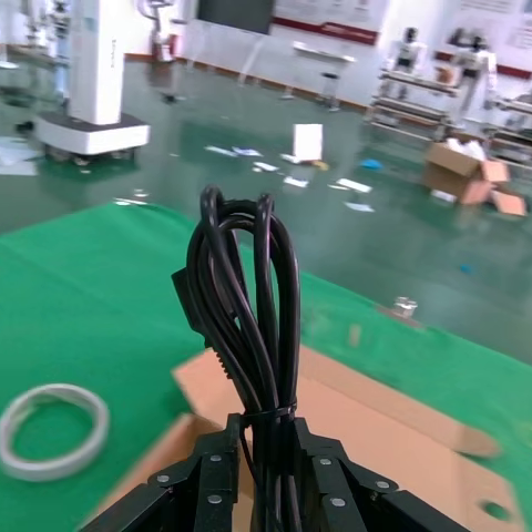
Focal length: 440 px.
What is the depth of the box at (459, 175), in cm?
391.5
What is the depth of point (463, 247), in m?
3.295
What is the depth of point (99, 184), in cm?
289.9
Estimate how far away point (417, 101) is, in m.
6.160
